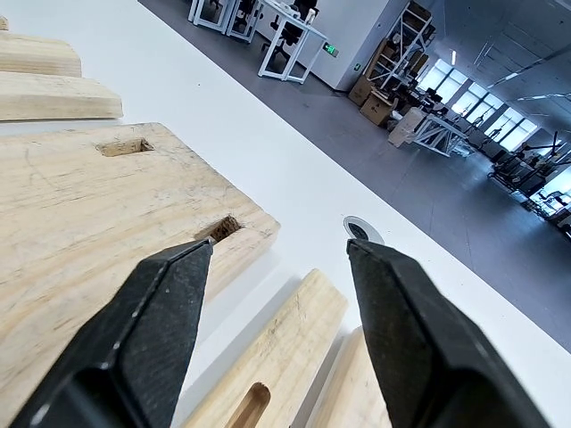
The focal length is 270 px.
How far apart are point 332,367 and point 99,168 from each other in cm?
18.5

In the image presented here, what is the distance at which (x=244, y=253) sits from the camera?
17.1 cm

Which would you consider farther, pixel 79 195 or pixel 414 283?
pixel 79 195

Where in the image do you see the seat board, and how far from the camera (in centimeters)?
[89,204], 14.2 centimeters

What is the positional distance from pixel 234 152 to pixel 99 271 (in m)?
0.215

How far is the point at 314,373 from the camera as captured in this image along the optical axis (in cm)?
14.4

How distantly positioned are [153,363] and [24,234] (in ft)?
0.337

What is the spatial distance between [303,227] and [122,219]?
0.163 meters

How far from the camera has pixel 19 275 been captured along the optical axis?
0.105 metres

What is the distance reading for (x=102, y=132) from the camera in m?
0.185

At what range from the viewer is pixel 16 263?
0.353ft

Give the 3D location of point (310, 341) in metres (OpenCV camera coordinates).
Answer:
(0.016, 0.064, 0.156)

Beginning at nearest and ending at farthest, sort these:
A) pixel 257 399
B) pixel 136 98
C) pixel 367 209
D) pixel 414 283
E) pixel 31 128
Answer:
pixel 414 283, pixel 257 399, pixel 31 128, pixel 136 98, pixel 367 209

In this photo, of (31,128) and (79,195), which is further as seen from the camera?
(31,128)

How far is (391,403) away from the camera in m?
0.068

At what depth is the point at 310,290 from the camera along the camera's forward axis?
0.185 meters

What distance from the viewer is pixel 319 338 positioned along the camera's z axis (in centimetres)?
16.1

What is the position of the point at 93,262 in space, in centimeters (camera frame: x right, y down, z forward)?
(-8.5, 1.4, 12.3)
